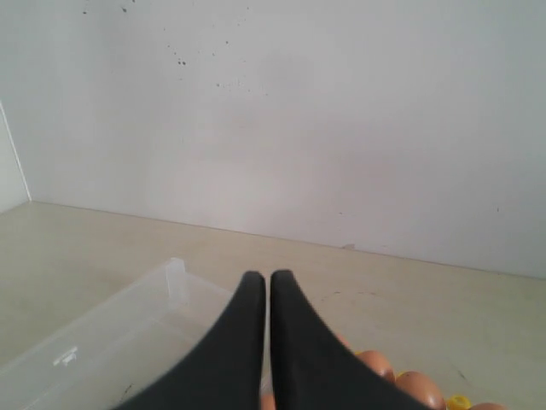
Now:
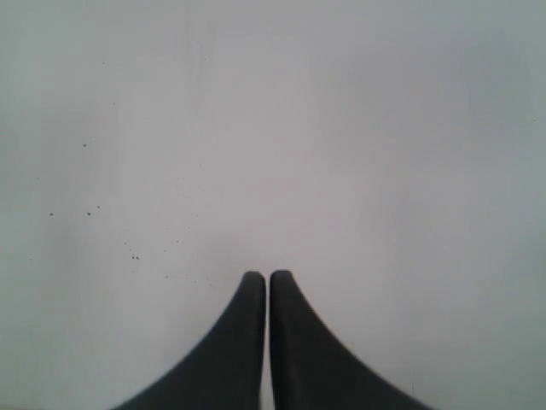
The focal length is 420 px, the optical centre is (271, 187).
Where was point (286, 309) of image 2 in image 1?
on the gripper
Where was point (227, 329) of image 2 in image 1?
on the gripper
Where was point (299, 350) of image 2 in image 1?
on the gripper
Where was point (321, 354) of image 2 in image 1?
on the gripper
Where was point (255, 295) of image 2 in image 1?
on the gripper
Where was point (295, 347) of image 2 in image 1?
on the gripper
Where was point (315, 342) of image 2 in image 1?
on the gripper
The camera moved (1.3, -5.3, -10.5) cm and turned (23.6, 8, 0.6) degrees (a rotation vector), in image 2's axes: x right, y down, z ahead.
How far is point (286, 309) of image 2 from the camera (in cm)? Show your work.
Match in image 1: it moves with the camera, so can't triangulate
Depth ≈ 9.4 cm
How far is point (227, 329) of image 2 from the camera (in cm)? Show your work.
Match in image 1: it moves with the camera, so can't triangulate
Depth ≈ 8.4 cm
